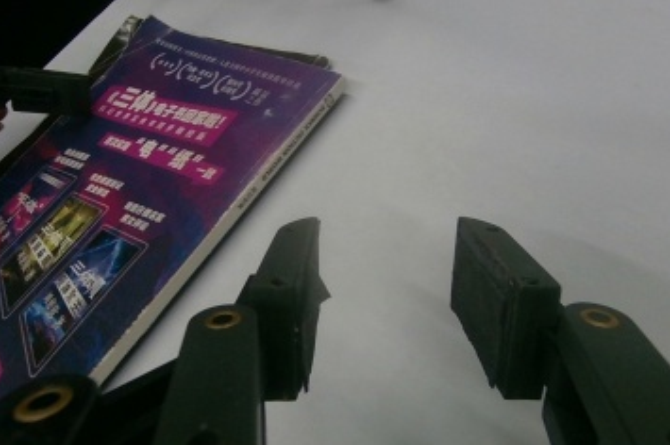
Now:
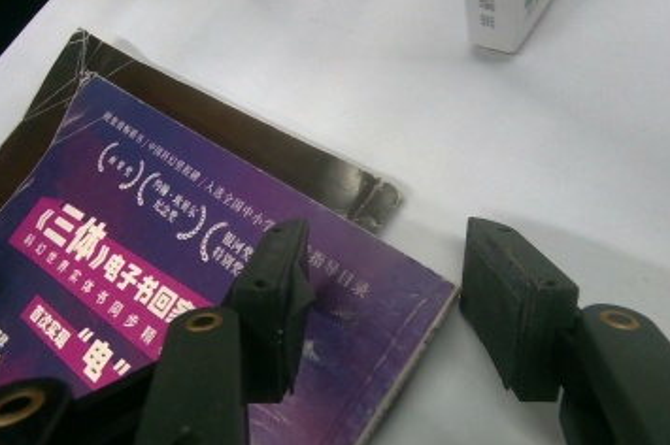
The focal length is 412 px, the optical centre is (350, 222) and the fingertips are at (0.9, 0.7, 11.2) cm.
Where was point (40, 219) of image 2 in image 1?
[110, 97]
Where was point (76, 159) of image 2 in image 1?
[136, 64]
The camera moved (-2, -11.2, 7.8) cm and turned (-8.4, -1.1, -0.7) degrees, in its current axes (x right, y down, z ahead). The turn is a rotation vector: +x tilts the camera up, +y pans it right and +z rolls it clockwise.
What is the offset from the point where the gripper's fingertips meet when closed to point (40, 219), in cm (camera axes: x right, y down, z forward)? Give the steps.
Match in image 1: (110, 97)
Lens distortion: small
Without the rotation = (110, 97) rotated by (8.4, 1.1, 0.7) degrees = (109, 26)
Shift in y = 26 - 219 = -193 px
Pixels from centre = 26 - 222 = -196 px
Depth = (focal length · move down - pixels from centre · move ahead) / shift = (412 · (-11.2) - (-196) · 7.8) / (-193) = (-4614.4 - (-1528.8)) / (-193) = -3085.6 / (-193) = 16.0 cm
Right of the camera ≈ -12.2 cm
Down from the camera ≈ -0.1 cm
From the fingertips = (right, down, depth) - fingertips = (-12.2, -0.1, 16.0) - (0.9, 0.7, 11.2) = (-13.1, -0.8, 4.8) cm
Between the fingers? no
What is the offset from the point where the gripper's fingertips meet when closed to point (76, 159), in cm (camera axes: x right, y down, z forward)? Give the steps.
Match in image 1: (136, 64)
Lens distortion: small
Without the rotation = (136, 64) rotated by (8.4, 1.1, 0.7) degrees = (134, -11)
Shift in y = -11 - 159 = -170 px
Pixels from centre = -11 - 222 = -233 px
Depth = (focal length · move down - pixels from centre · move ahead) / shift = (412 · (-11.2) - (-233) · 7.8) / (-170) = (-4614.4 - (-1817.4)) / (-170) = -2797 / (-170) = 16.5 cm
Right of the camera = (x - centre x) · depth / focal length = (76 - 350) · 16.5 / 412 = -11.0 cm
Down from the camera = (y - centre y) · depth / focal length = (159 - 222) · 16.5 / 412 = -2.5 cm
From the fingertips = (right, down, depth) - fingertips = (-11.0, -2.5, 16.5) - (0.9, 0.7, 11.2) = (-11.9, -3.2, 5.3) cm
Between the fingers? no
